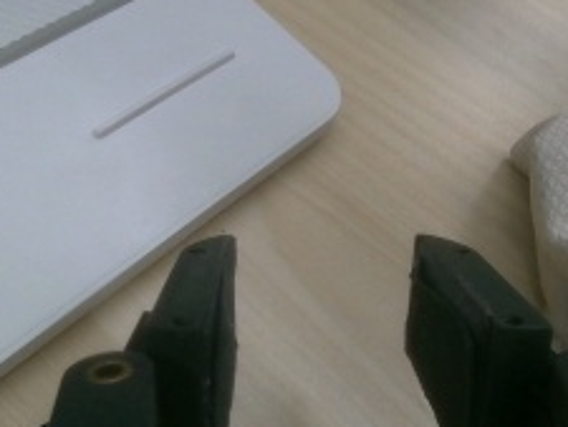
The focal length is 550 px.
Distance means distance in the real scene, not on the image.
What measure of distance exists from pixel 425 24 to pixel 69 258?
0.175m

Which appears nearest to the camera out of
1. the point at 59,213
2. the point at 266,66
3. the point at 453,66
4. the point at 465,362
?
the point at 465,362

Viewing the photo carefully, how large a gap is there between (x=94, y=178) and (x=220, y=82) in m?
0.054

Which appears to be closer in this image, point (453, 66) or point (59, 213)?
point (59, 213)

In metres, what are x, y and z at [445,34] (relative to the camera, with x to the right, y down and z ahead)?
(0.068, -0.075, 0.236)

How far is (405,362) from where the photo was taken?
0.162m

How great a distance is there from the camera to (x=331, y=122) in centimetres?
19.1

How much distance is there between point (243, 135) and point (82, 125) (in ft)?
0.163

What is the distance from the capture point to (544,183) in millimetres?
164

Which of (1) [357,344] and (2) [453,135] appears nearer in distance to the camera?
(1) [357,344]

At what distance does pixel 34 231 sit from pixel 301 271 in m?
0.078

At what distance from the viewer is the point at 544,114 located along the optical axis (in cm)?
22.3

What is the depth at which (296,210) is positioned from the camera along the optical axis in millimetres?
182

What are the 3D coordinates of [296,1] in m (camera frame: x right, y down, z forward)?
(0.005, -0.087, 0.231)

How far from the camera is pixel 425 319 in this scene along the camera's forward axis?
0.092 meters

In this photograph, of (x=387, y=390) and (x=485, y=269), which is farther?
(x=387, y=390)

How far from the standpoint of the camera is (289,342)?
6.28 inches

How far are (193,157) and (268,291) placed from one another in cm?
4.7

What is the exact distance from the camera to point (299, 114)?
0.185 metres

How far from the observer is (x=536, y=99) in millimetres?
226

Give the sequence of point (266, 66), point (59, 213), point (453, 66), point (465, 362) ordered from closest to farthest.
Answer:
point (465, 362)
point (59, 213)
point (266, 66)
point (453, 66)

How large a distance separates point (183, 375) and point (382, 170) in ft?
0.458

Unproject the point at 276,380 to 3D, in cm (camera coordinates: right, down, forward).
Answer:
(-0.2, 4.7, 15.3)
